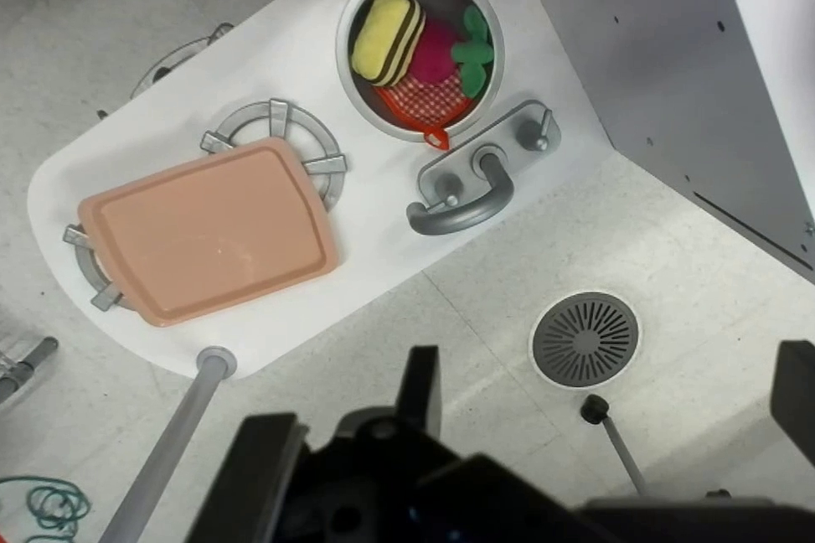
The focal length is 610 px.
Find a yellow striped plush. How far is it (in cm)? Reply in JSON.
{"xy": [384, 40], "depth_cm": 58.5}
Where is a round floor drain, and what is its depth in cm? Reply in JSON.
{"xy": [586, 339], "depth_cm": 123.8}
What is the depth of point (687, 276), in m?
1.21
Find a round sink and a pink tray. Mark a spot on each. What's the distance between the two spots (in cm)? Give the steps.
Round sink: pixel (341, 50), depth: about 58.9 cm
Pink tray: pixel (208, 230), depth: about 62.0 cm
Difference in the image plane: about 22.1 cm
Depth difference = 62.0 - 58.9 = 3.1 cm
Total distance = sqrt(difference in the image plane^2 + depth difference^2) = sqrt(22.1^2 + 3.1^2) = 22.3 cm
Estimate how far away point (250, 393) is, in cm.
124.1
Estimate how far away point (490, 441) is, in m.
1.34
